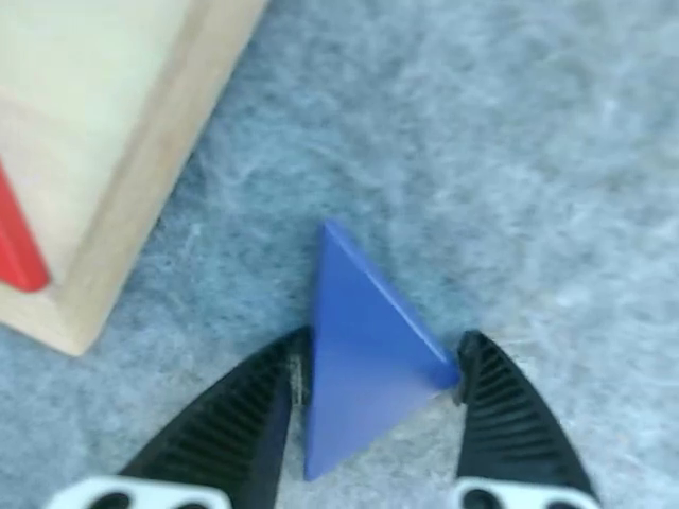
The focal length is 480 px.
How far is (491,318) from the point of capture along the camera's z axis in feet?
0.363

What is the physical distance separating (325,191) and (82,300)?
58mm

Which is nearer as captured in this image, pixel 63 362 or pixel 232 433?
pixel 232 433

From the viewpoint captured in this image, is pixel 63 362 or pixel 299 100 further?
pixel 63 362

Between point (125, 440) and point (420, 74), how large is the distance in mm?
115

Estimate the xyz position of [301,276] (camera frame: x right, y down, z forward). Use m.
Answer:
(-0.011, 0.005, 0.108)

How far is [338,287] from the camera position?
100mm

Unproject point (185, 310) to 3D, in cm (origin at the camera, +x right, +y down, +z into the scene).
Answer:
(-3.9, 1.3, 11.2)

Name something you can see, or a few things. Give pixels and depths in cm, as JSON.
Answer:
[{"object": "blue triangle", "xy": [355, 318], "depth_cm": 10.1}]

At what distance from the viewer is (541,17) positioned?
0.090 m

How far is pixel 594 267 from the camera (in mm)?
106

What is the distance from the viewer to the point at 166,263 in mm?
108

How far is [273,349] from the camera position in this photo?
107 millimetres

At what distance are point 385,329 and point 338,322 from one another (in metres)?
0.010

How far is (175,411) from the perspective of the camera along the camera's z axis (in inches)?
4.78

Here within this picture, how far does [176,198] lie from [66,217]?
0.024m

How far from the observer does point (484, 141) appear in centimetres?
9.7
